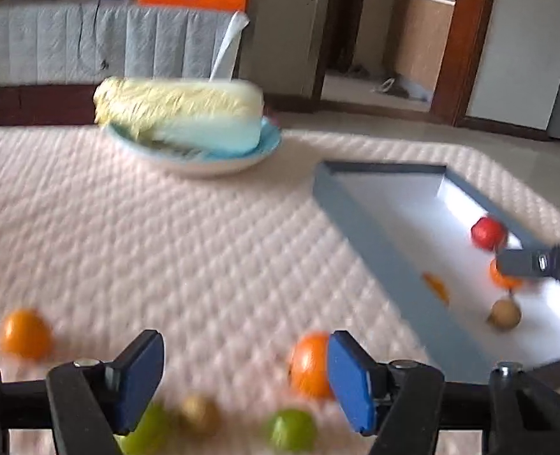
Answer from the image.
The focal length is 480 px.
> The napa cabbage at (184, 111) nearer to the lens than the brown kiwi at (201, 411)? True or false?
false
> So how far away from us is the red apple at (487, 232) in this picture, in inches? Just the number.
17.6
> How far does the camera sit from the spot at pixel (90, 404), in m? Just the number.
0.079
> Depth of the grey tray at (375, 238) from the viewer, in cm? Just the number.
38.1
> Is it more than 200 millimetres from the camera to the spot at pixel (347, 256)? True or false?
true
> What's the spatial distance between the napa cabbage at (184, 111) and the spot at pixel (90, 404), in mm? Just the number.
459
